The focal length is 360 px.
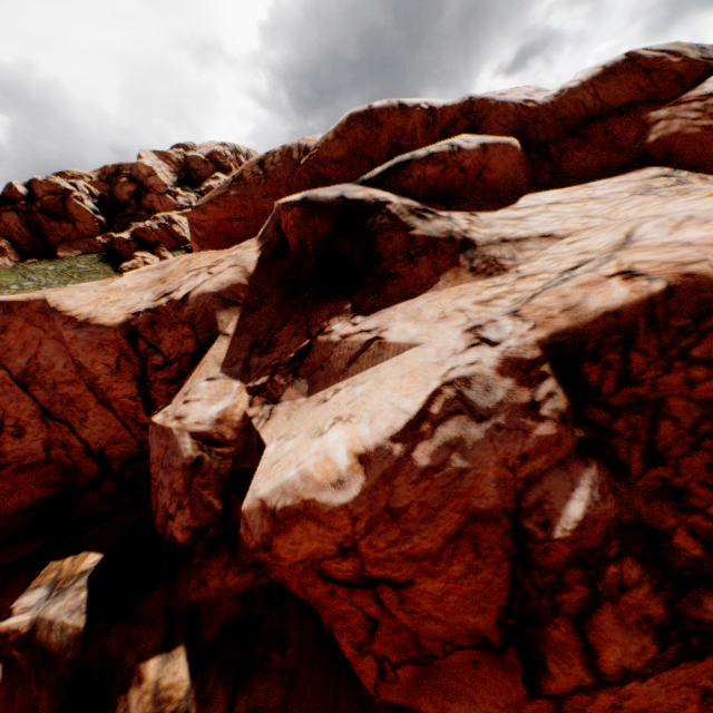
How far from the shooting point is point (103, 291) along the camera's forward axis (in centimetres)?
1712

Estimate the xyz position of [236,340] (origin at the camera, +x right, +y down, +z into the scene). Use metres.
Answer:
(-4.43, -0.60, 13.19)

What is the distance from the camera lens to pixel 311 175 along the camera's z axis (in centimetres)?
1980

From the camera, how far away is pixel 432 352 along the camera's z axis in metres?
8.48

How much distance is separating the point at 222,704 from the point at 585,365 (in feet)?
34.3

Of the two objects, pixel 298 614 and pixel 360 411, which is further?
pixel 298 614

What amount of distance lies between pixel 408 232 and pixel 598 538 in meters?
10.2

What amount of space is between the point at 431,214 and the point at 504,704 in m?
13.2

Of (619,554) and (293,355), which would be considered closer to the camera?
(619,554)

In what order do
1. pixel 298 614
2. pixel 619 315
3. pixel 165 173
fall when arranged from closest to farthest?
1. pixel 619 315
2. pixel 298 614
3. pixel 165 173

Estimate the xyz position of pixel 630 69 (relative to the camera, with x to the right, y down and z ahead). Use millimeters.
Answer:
(12766, -13391, 16641)

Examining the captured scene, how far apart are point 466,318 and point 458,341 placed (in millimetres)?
1122

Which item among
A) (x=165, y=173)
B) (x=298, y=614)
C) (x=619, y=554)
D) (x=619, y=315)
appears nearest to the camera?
(x=619, y=554)

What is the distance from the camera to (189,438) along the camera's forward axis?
10258mm

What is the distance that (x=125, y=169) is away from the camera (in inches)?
2640

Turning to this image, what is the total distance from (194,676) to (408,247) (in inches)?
518

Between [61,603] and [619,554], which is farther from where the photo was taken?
[61,603]

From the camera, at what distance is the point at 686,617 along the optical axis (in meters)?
5.16

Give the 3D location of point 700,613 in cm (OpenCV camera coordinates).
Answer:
(493, 368, 511)

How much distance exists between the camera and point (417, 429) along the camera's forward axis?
258 inches

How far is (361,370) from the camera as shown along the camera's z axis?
1012 centimetres

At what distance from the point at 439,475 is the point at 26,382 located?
2017 centimetres

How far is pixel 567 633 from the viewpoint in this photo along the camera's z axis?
586 cm
